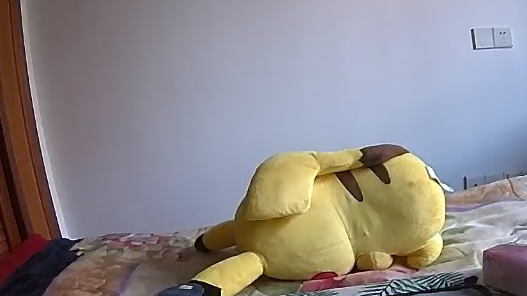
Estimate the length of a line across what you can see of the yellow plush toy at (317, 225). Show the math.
Actual size ≈ 22.0 cm
Opposite edges: (305, 151), (325, 271)
Size in the image = √((325 − 305)² + (271 − 151)²) = 122 px
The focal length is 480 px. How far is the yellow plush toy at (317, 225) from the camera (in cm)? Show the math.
Depth = focal length × actual size / size in the image = 480 × 22.0 / 122 = 86.6 cm
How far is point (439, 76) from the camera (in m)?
1.814
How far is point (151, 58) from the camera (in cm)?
176.5
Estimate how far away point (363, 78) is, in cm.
181.5
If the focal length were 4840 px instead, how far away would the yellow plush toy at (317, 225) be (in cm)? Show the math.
Depth = focal length × actual size / size in the image = 4840 × 22.0 / 122 = 872.8 cm
